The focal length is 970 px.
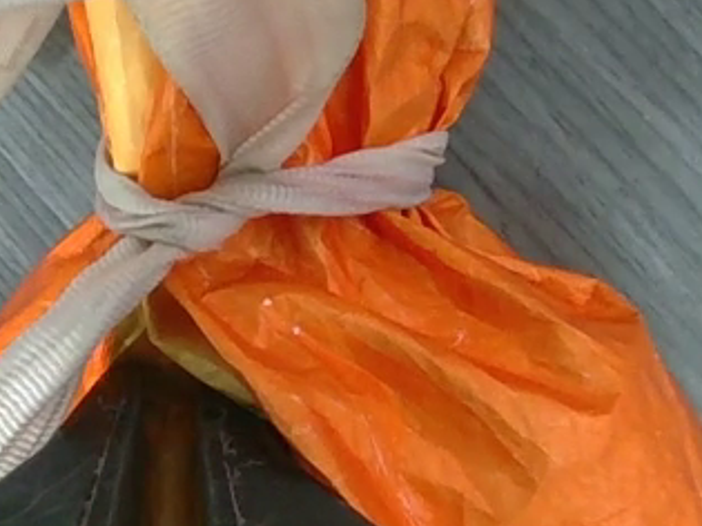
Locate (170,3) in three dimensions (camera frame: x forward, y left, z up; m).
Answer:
(0.090, 0.017, 0.024)

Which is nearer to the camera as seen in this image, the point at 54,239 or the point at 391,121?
the point at 391,121

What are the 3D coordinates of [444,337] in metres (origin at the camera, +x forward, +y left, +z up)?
(0.117, -0.010, -0.009)

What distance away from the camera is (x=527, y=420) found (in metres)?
0.108

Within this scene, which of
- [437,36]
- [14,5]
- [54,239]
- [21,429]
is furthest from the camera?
[54,239]

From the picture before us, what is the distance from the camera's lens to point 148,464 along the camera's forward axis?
0.111 meters

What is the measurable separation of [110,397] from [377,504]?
0.125 ft

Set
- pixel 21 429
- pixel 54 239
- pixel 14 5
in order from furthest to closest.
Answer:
pixel 54 239 > pixel 21 429 > pixel 14 5

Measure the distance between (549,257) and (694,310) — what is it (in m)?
0.022

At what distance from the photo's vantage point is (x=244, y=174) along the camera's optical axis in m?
0.108

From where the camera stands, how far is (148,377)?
0.383 feet

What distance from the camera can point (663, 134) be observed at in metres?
0.148

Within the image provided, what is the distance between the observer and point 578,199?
5.92 inches

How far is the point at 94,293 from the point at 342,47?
0.037 metres

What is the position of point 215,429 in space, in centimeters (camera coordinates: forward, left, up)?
(11.3, 1.6, -2.0)

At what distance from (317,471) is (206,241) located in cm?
2.8

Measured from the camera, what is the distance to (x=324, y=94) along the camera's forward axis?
103mm

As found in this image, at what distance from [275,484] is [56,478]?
2.2 cm

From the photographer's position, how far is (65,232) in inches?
6.17

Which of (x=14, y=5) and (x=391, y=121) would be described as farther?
(x=391, y=121)

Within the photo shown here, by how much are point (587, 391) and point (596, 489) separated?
1.1 centimetres

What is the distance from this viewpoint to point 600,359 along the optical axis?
0.113 metres

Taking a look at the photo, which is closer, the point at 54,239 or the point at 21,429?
the point at 21,429
